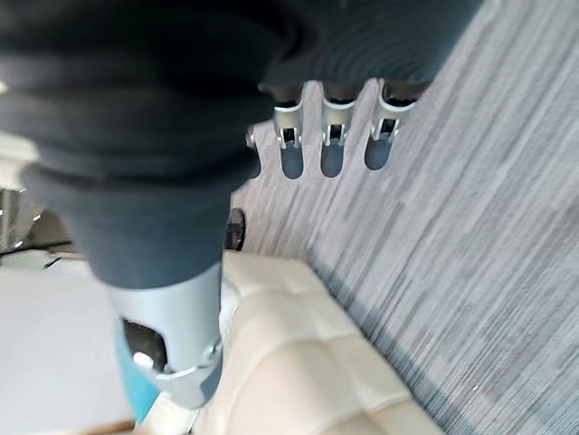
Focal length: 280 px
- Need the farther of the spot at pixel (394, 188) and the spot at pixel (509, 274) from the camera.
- The spot at pixel (394, 188).
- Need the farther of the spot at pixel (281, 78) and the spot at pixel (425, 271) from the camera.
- The spot at pixel (425, 271).
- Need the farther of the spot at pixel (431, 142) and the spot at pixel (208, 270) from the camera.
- The spot at pixel (431, 142).
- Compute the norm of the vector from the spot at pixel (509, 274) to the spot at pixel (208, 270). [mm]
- ~632 mm.
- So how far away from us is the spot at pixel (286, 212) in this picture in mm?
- ~1118 mm.
